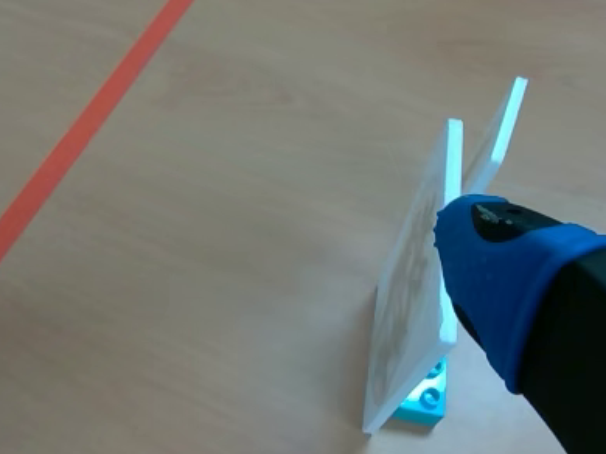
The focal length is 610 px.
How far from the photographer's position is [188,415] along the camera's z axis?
326mm

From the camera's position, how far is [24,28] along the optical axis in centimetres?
47.9

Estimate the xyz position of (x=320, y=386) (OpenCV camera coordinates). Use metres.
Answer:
(0.009, 0.087, 0.340)

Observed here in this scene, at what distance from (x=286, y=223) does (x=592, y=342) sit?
0.316 meters

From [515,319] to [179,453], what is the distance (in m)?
0.262

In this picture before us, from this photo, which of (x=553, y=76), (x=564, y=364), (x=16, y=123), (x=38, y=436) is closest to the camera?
(x=564, y=364)

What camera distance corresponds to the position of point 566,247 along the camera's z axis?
0.088m

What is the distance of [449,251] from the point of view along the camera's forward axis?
10.9cm

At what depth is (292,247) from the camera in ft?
1.263

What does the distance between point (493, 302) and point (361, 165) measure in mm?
326

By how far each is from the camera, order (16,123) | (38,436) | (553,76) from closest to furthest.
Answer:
(38,436), (16,123), (553,76)

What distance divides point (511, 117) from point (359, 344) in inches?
5.83

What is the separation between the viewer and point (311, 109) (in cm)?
44.7

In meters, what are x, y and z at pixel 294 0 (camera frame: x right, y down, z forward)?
(-0.008, -0.193, 0.511)

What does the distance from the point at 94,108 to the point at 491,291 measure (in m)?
0.397

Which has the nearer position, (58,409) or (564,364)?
(564,364)

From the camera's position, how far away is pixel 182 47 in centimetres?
47.6

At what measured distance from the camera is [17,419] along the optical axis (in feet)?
1.044

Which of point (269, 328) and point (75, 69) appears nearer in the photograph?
point (269, 328)

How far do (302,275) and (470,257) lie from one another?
0.273 meters

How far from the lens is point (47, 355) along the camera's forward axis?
33.8 centimetres

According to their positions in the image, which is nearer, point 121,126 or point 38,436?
point 38,436

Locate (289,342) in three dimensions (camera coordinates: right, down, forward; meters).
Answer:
(-0.008, 0.066, 0.352)
